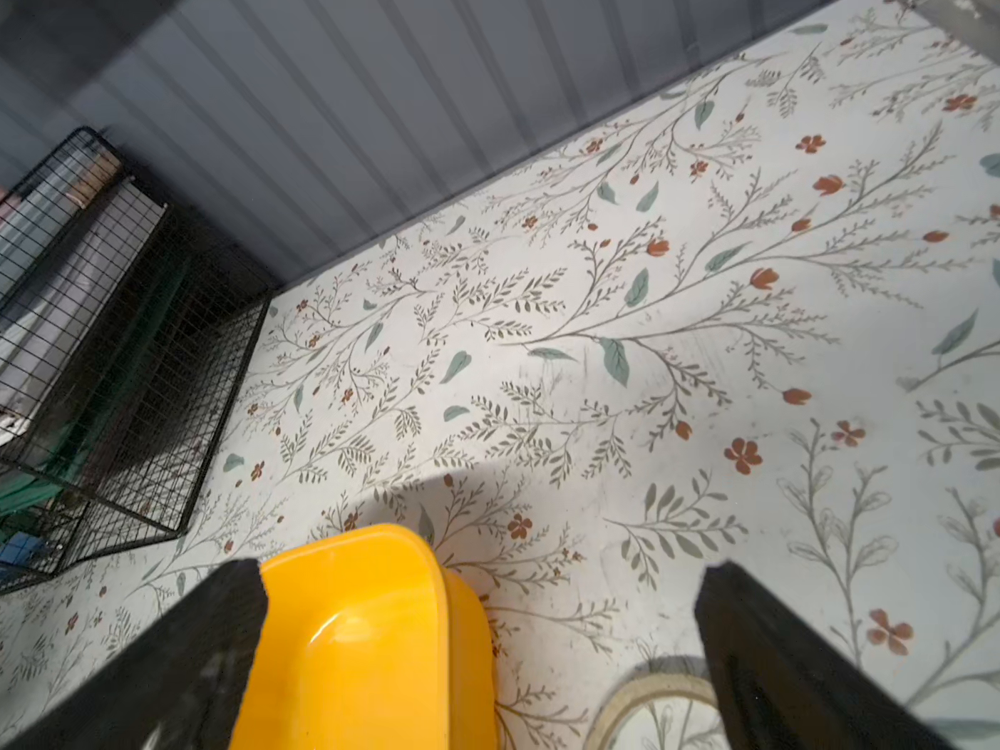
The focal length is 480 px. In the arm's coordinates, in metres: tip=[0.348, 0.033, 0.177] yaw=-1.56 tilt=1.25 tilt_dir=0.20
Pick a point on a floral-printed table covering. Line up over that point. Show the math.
Floral-printed table covering: pixel (797, 332)
Where the gripper would land: (680, 688)
Gap right in the image ≈ 0.101 m
Gap up in the image ≈ 0.144 m
Image right, in the arm's axes = (cos(yaw), sin(yaw)) = (cos(-1.56), sin(-1.56)) = (0.011, -1.000)
Image up, in the arm's axes = (-sin(yaw), cos(yaw)) = (1.000, 0.011)
Move = gap right × image right + gap up × image up = 0.101 × (0.011, -1.000) + 0.144 × (1.000, 0.011) = (0.145, -0.099) m
Target = tip + move = (0.348, 0.033) + (0.145, -0.099) = (0.493, -0.066) m
Distance to move = √(0.145² + (-0.099)²) = 0.176 m
Lined up before the move (within 0.02 m)? 0.176 ≥ 0.02, so no
